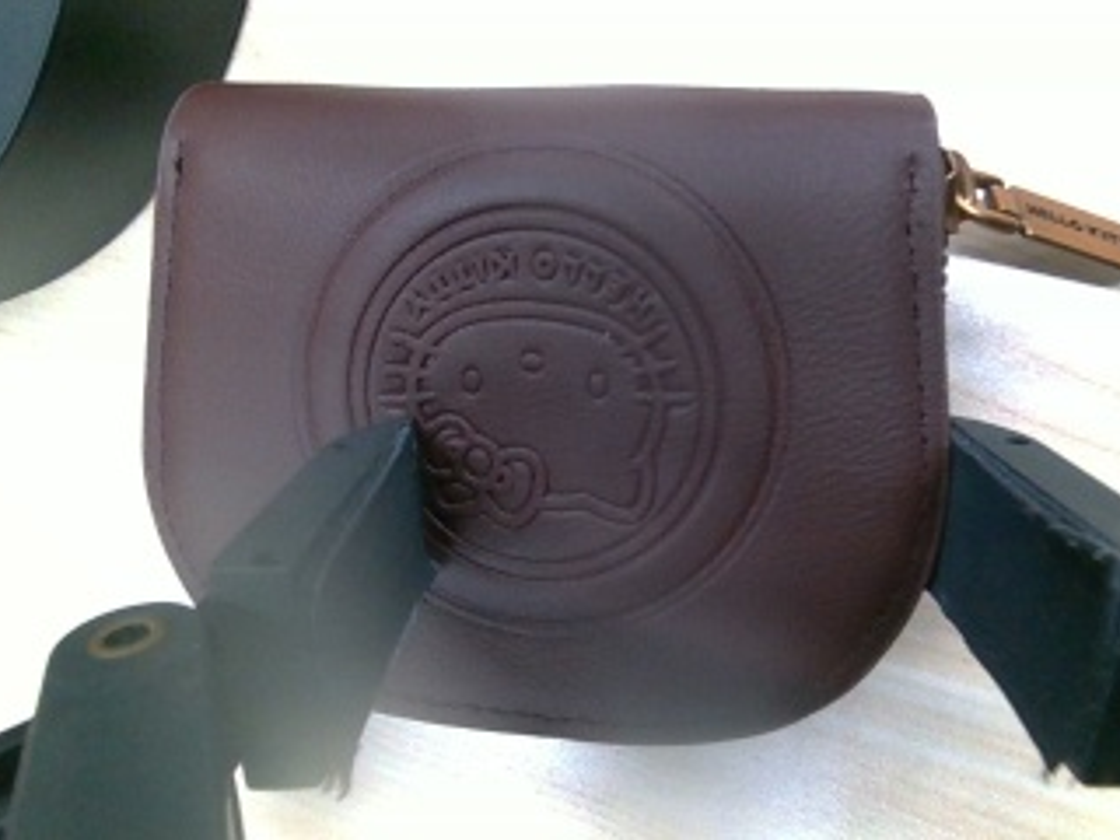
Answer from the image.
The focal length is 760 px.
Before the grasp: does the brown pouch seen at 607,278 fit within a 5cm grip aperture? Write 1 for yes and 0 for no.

0

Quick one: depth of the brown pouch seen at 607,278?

I'd estimate 9.1cm.

